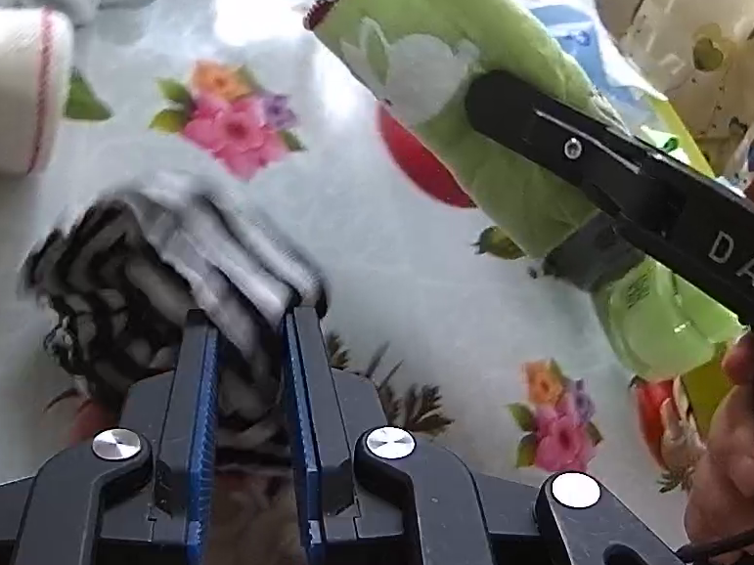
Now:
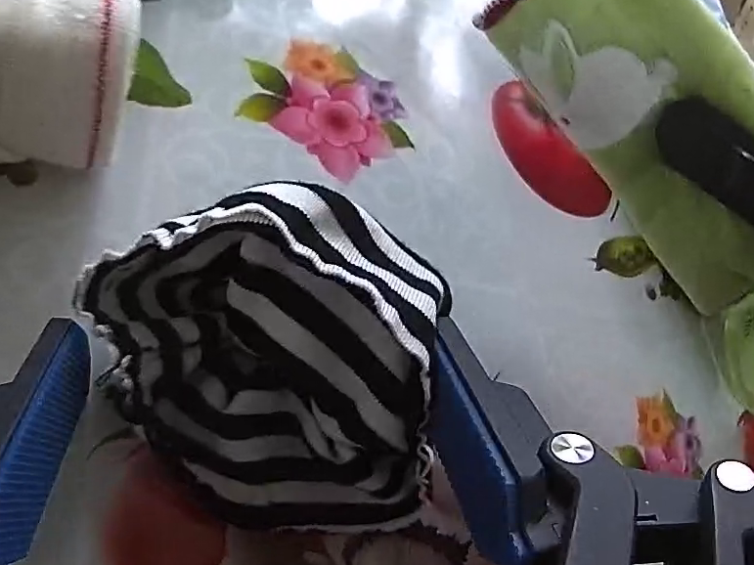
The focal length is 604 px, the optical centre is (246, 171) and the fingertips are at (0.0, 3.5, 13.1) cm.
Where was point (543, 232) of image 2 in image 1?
[426, 221]
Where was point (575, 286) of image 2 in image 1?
[459, 268]
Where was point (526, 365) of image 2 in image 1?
[414, 334]
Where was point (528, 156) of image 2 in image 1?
[410, 158]
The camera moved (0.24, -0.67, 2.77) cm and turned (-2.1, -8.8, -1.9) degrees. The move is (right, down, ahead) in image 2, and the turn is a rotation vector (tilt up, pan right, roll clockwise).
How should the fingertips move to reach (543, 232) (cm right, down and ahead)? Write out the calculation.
Same point in image 1: (426, 221)
Lens distortion: too large to triangulate
Depth by eye ≈ 19.3 cm
Right of the camera ≈ 10.4 cm
Down from the camera ≈ 2.1 cm
Offset = (right, down, depth) − fingertips = (10.4, 2.1, 19.3) − (0.0, 3.5, 13.1) = (10.4, -1.4, 6.2) cm
Between the fingers? no
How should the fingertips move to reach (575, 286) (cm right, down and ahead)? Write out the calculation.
Same point in image 1: (459, 268)
Lens distortion: too large to triangulate
Depth by eye ≈ 18.3 cm
Right of the camera ≈ 11.3 cm
Down from the camera ≈ 4.0 cm
Offset = (right, down, depth) − fingertips = (11.3, 4.0, 18.3) − (0.0, 3.5, 13.1) = (11.3, 0.5, 5.2) cm
Between the fingers? no
